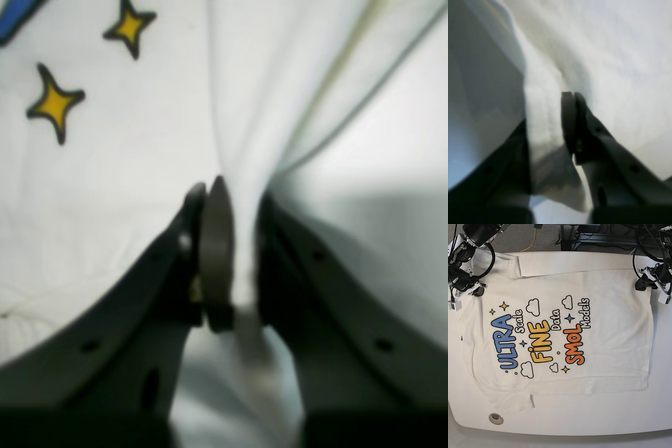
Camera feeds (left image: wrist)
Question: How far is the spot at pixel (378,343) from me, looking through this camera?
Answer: 5.9 cm, roughly.

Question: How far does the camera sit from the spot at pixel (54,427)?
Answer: Close to 4.2 cm.

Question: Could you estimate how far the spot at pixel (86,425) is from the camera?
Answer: Depth: 4.3 cm.

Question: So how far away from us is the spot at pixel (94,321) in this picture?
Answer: About 6.5 cm from the camera.

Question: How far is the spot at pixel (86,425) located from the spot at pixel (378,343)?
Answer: The distance is about 4.7 cm.

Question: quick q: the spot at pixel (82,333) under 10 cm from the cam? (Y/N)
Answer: Y

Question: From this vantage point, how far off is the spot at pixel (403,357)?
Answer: About 5.4 cm.

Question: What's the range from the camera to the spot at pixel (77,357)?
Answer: That's 5.6 cm.

